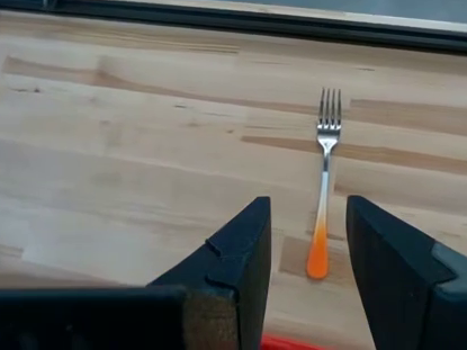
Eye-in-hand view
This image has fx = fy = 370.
In the left-right direction, how far is the fork seen at (329, 129) from the fingers?
Right by 49 millimeters.

Tell me how much farther the gripper must advance to line up with the fork seen at (329, 129).
304 millimeters.

